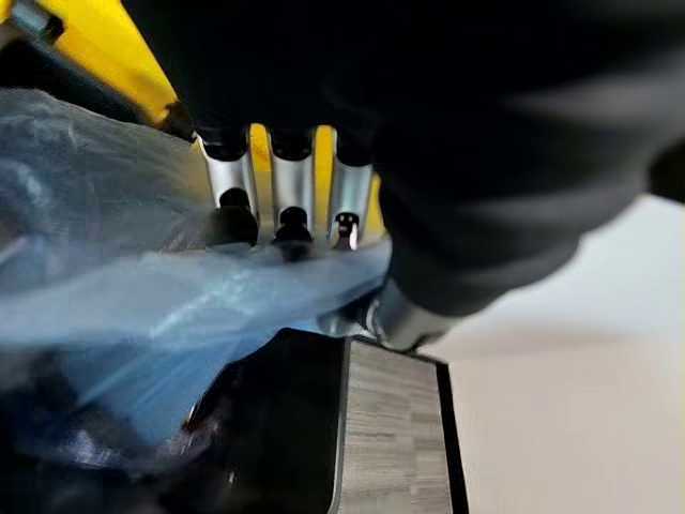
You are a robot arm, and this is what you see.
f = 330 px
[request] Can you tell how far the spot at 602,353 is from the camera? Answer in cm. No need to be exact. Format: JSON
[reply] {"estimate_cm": 94}
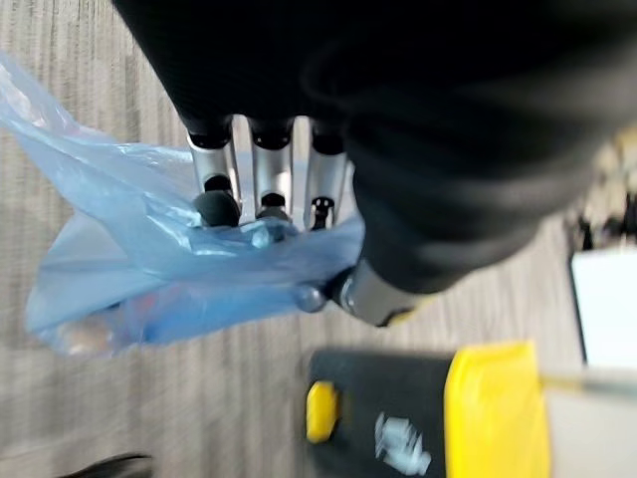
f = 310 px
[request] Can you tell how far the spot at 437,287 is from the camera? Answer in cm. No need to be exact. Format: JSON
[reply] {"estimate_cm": 8}
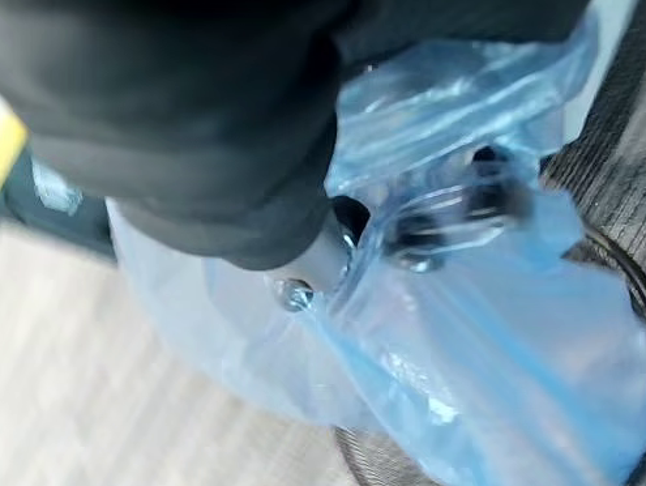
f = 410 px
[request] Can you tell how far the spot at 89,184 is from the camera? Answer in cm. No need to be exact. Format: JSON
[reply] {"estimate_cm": 8}
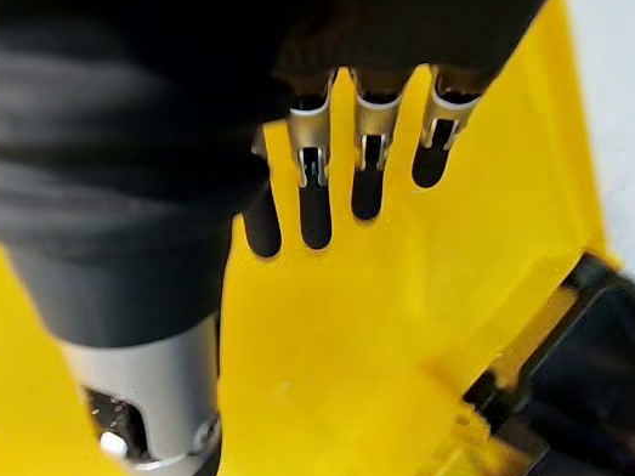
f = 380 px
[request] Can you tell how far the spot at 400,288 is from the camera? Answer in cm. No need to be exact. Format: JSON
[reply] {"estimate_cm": 25}
